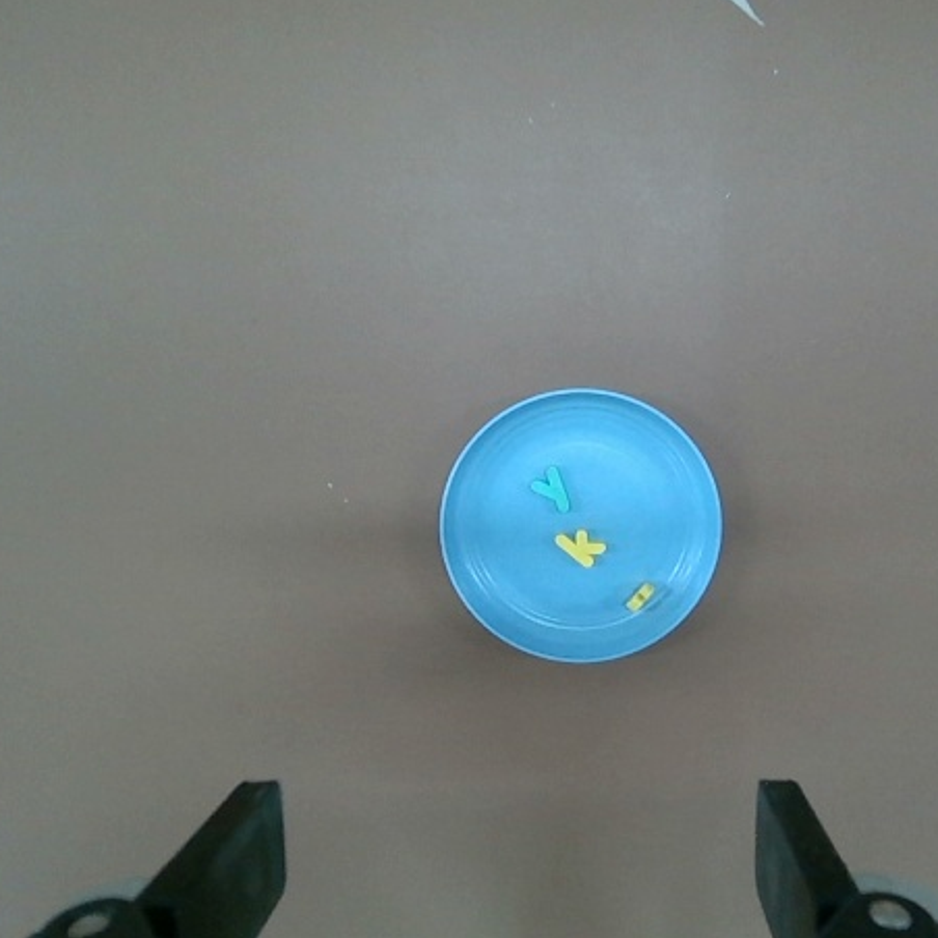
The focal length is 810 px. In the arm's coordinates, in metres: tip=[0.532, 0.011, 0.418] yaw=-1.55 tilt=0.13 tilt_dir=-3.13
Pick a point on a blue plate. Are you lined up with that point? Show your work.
Blue plate: at (582, 517)
Spot straight below the gripper: (558, 454)
Error right in the image: about 0.016 m
Error up in the image: about -0.046 m
Image right, in the arm's axes = (cos(yaw), sin(yaw)) = (cos(-1.55), sin(-1.55)) = (0.021, -1.000)
Image up, in the arm's axes = (-sin(yaw), cos(yaw)) = (1.000, 0.021)
Move = error right * image right + error up * image up = 0.016 * (0.021, -1.000) + (-0.046) * (1.000, 0.021) = (-0.046, -0.017) m
Goal = tip + move = (0.532, 0.011) + (-0.046, -0.017) = (0.486, -0.006) m
Distance to move = sqrt((-0.046)^2 + (-0.017)^2) = 0.049 m
Lined up (within 0.02 m)? 0.049 >= 0.02, so no
